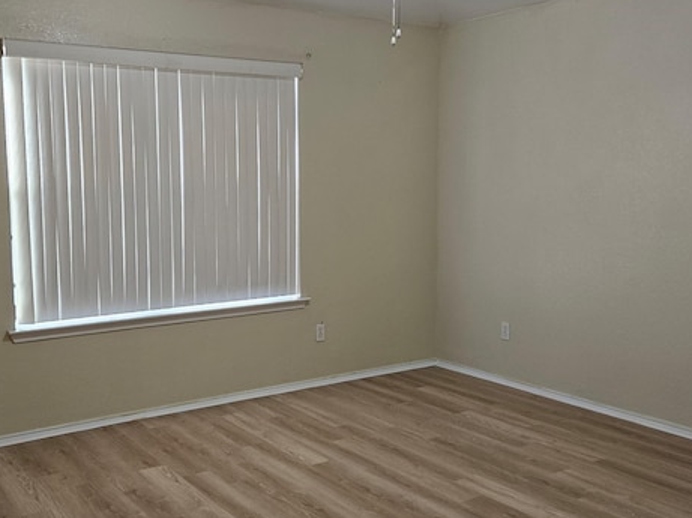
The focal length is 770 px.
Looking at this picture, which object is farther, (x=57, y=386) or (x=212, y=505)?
(x=57, y=386)

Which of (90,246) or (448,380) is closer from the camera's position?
(90,246)

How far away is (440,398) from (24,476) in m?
2.36

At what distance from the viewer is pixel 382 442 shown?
3.86 m

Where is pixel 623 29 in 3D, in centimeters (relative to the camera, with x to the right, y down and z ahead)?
(146, -121, 416)

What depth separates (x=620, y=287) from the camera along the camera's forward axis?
14.0 ft

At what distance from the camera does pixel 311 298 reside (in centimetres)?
479

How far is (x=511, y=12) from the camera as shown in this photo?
473cm

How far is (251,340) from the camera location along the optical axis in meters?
4.56

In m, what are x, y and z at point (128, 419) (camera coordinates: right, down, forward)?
(-1.18, 0.87, 4.08)

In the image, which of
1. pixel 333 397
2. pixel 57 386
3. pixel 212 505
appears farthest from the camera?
pixel 333 397

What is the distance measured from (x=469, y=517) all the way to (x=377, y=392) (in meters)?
1.73

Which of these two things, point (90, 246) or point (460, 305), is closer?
point (90, 246)

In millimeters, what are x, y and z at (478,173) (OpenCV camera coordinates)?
(853, -554, 5057)

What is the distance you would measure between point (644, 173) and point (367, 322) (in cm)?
192

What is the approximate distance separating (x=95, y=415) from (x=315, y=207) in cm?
178

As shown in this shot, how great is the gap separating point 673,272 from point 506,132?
1.36m

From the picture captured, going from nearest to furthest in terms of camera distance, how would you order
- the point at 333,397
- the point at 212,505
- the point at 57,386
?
1. the point at 212,505
2. the point at 57,386
3. the point at 333,397

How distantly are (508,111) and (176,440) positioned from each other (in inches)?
110

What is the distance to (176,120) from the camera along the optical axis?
13.6 feet

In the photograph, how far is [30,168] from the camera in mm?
3729

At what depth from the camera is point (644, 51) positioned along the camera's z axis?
4.08 meters

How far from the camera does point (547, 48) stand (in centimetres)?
456
